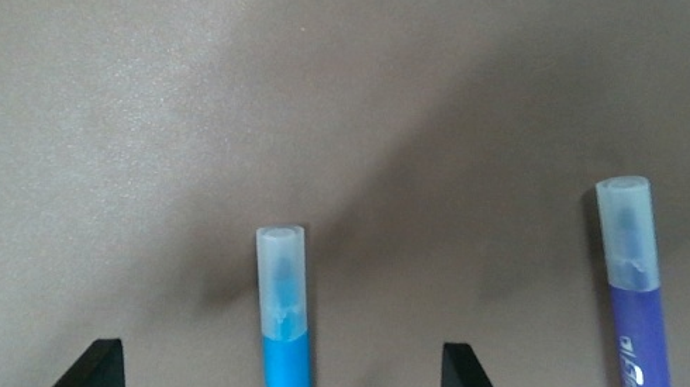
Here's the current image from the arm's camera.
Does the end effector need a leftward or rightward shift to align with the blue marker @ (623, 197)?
right
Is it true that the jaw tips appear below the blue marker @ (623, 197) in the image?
yes
